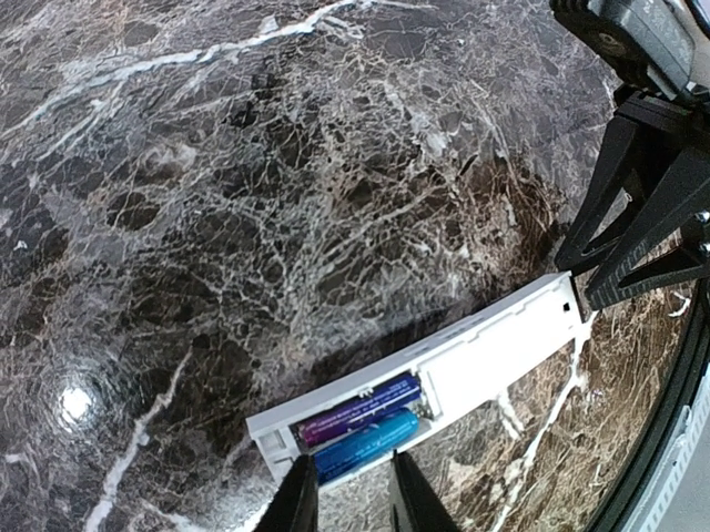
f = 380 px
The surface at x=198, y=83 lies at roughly 0.135 m from the camera.
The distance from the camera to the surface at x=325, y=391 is 0.122 m.
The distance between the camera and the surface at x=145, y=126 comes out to 0.127 m.
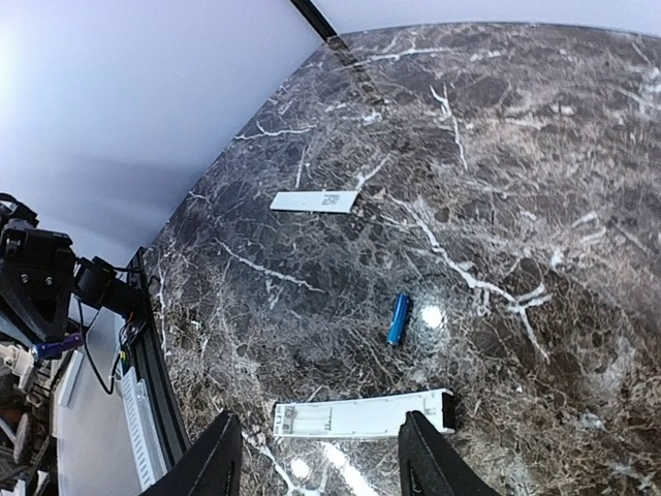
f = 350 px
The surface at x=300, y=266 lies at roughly 0.396 m from the camera.
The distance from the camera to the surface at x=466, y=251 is 0.277 m.
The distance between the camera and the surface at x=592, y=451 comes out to 0.146 m.
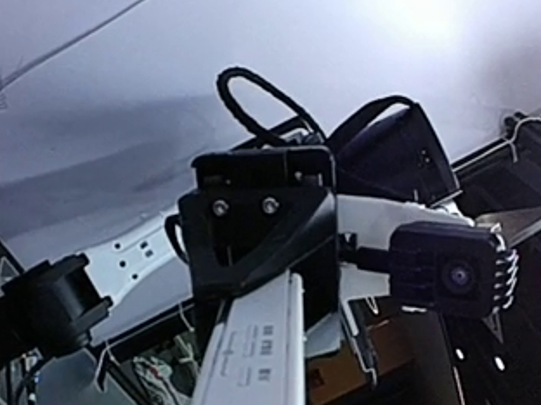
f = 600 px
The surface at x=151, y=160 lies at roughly 0.753 m from the camera.
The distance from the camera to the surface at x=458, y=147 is 0.865 m.
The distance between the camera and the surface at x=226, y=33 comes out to 0.697 m.
